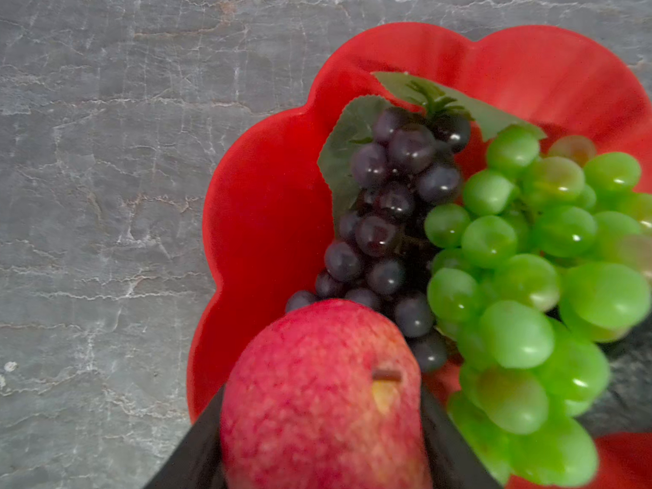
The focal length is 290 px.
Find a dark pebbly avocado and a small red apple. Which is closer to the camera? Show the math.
Dark pebbly avocado: pixel (643, 362), depth: about 10.6 cm
Small red apple: pixel (320, 417), depth: about 6.1 cm
Depths: 6.1 < 10.6
Closer: small red apple
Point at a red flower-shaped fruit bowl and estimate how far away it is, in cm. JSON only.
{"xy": [538, 71], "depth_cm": 14.3}
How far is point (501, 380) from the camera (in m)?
0.086
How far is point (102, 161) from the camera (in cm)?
18.8
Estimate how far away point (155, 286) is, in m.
0.175
